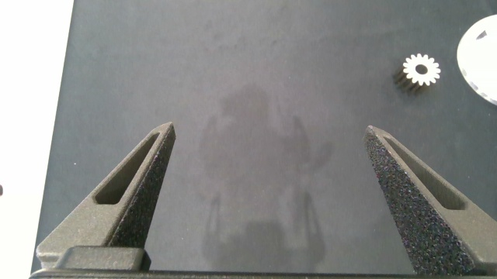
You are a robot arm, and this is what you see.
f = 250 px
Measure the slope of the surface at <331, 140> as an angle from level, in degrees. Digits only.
0
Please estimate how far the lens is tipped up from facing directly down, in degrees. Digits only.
16
